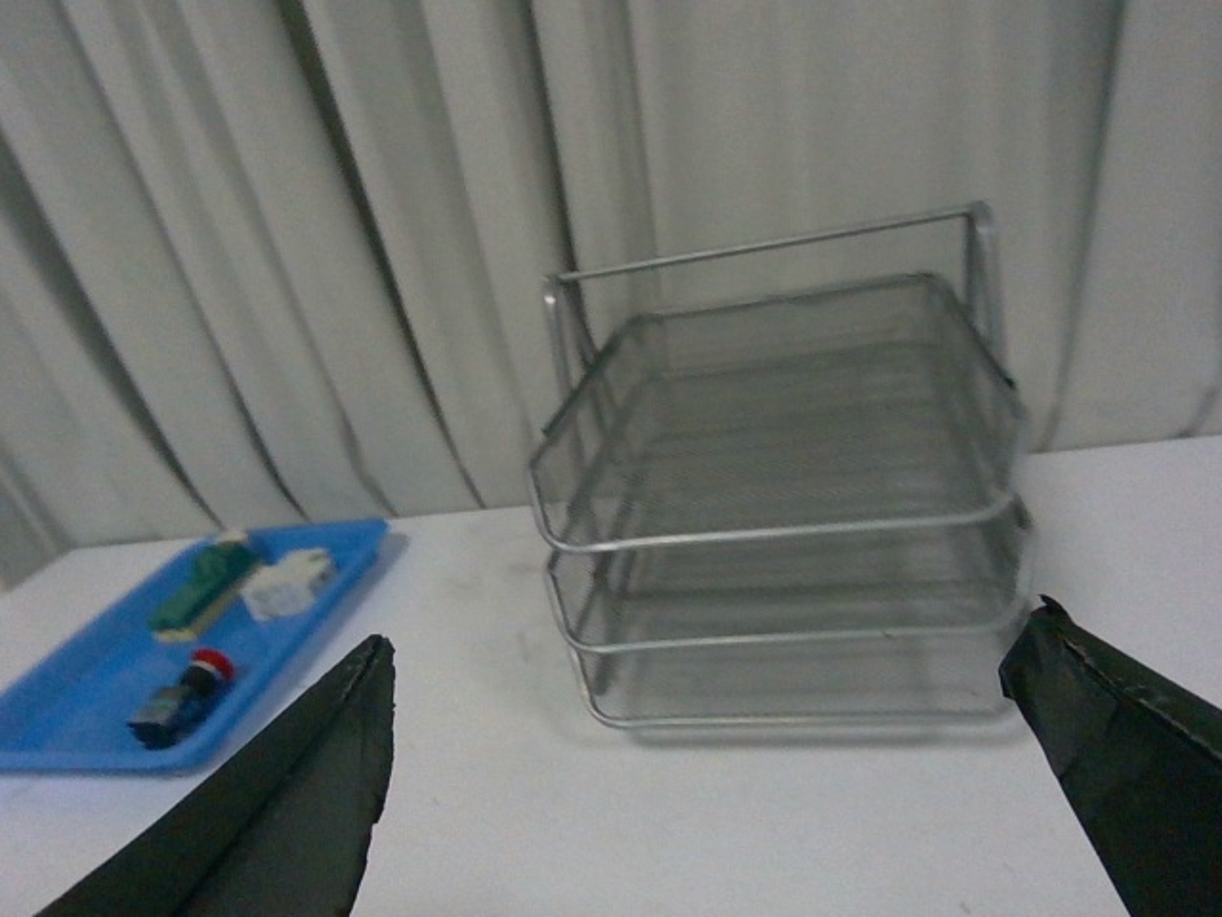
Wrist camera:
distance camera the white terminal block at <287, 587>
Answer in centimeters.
71.1
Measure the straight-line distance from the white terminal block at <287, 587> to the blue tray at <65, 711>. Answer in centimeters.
21.4
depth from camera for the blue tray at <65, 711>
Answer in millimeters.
671
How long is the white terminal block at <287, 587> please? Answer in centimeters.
8.8
